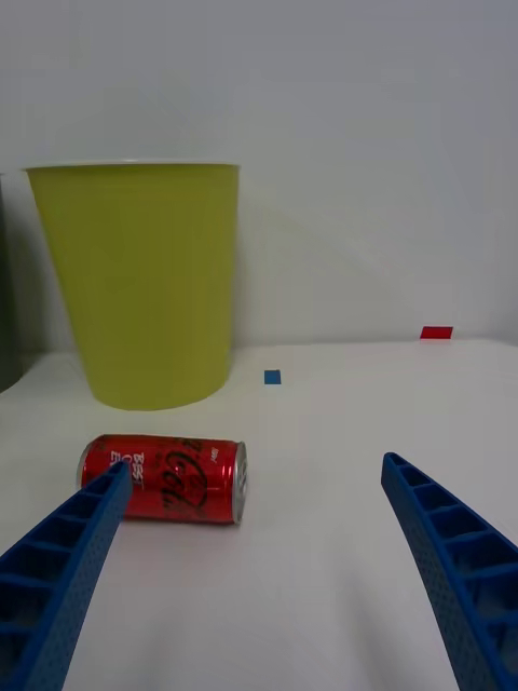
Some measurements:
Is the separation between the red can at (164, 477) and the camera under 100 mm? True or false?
false
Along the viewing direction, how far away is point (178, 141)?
~496 mm
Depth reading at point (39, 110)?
~475 mm
